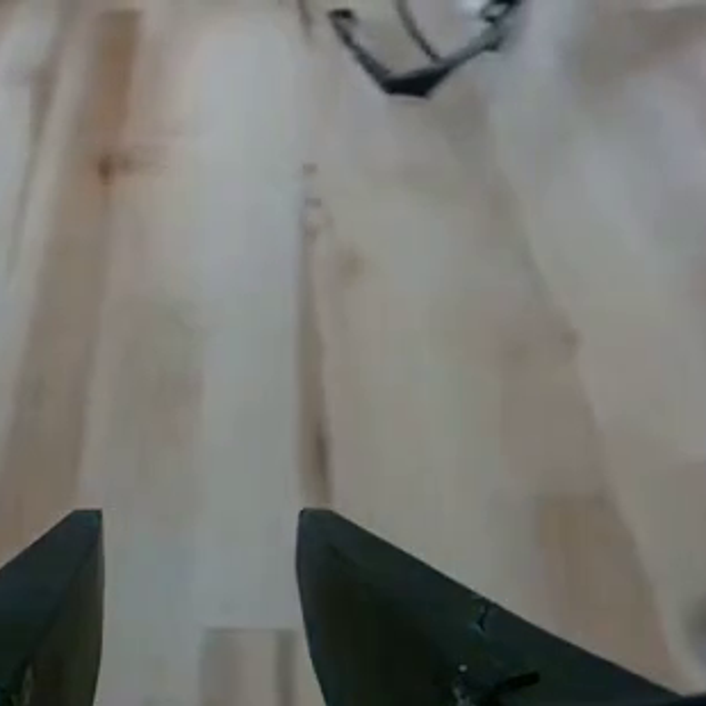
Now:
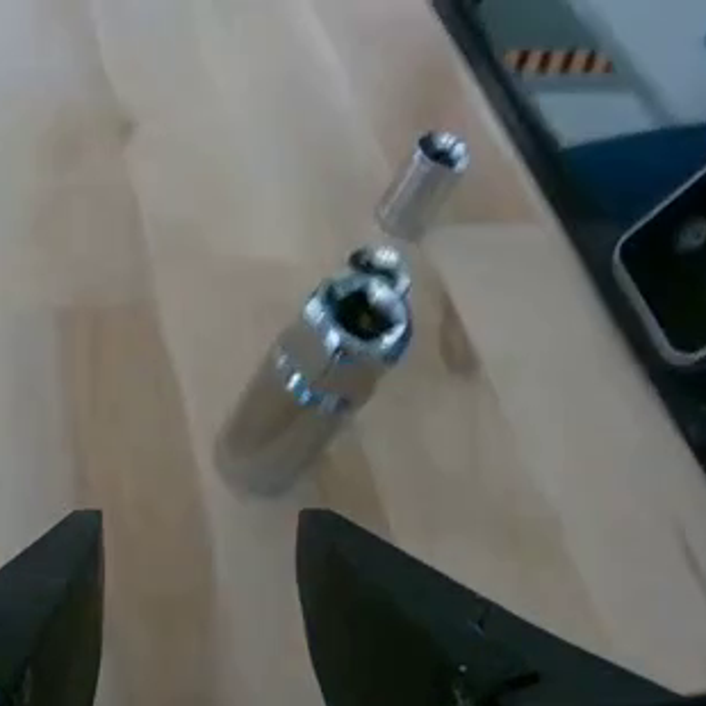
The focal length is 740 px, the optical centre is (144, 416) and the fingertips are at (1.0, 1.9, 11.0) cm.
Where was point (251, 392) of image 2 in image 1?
out of view
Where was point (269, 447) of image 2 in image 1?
out of view
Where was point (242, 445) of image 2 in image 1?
out of view
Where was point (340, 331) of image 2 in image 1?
out of view
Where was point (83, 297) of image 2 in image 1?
[546, 485]
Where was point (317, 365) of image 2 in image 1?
out of view
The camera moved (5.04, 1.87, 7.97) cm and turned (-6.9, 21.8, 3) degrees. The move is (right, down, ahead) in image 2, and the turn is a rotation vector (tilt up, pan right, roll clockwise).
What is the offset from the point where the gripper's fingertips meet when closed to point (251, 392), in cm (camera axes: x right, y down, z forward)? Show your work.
In image 1: out of view, so can't triangulate
Depth by eye ≈ 15.6 cm
Right of the camera = (x - centre x) · depth / focal length = (251 - 144) · 15.6 / 740 = 2.3 cm
Down from the camera = (y - centre y) · depth / focal length = (392 - 416) · 15.6 / 740 = -0.5 cm
Offset = (right, down, depth) - fingertips = (2.3, -0.5, 15.6) - (1.0, 1.9, 11.0) = (1.3, -2.4, 4.6) cm
Is that point where the fingertips would close? no
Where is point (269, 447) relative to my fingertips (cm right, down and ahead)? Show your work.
In image 1: out of view, so can't triangulate
Depth by eye ≈ 15.7 cm
Right of the camera = (x - centre x) · depth / focal length = (269 - 144) · 15.7 / 740 = 2.7 cm
Down from the camera = (y - centre y) · depth / focal length = (447 - 416) · 15.7 / 740 = 0.7 cm
Offset = (right, down, depth) - fingertips = (2.7, 0.7, 15.7) - (1.0, 1.9, 11.0) = (1.7, -1.2, 4.7) cm
Is that point where the fingertips would close? no
